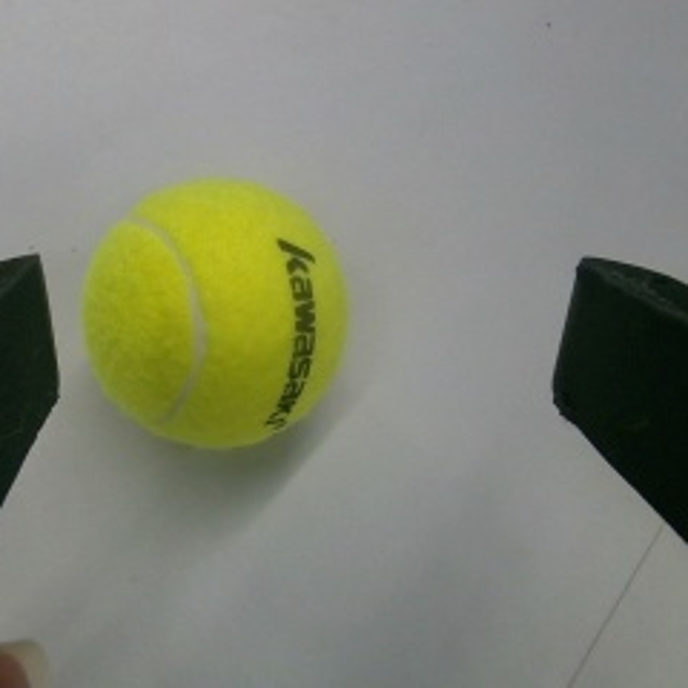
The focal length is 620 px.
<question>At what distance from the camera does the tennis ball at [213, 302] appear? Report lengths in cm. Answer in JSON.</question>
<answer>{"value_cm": 12.9}</answer>
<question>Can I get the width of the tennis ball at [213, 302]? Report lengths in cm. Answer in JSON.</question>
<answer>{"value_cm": 6.0}</answer>
